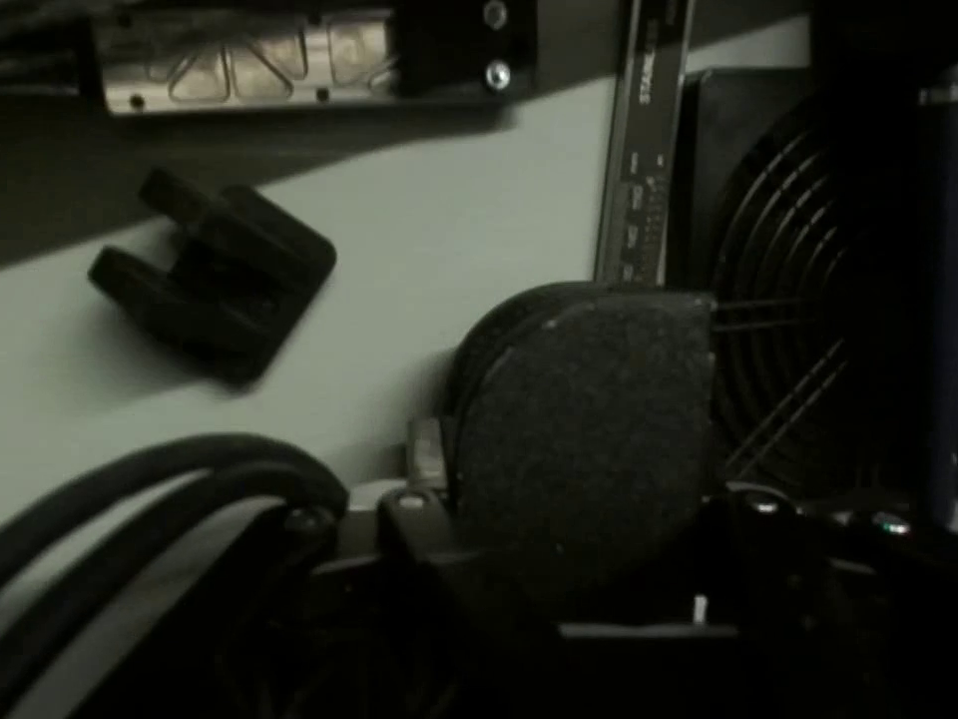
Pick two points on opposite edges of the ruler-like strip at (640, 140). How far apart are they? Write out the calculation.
Real span ≈ 1.7 cm
Endpoints: (611, 137), (676, 144)
Span in pixels = sqrt((676 - 611)^2 + (144 - 137)^2) = 65 px
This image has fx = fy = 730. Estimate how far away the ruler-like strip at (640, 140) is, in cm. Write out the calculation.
Depth = focal length * real span / span in pixels = 730 * 1.7 / 65 = 19.1 cm
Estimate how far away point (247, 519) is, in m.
0.191
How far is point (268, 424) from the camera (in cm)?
18.5
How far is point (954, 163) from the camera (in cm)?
16.3
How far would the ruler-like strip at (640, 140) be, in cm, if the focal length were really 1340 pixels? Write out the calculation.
Depth = focal length * real span / span in pixels = 1340 * 1.7 / 65 = 35.0 cm
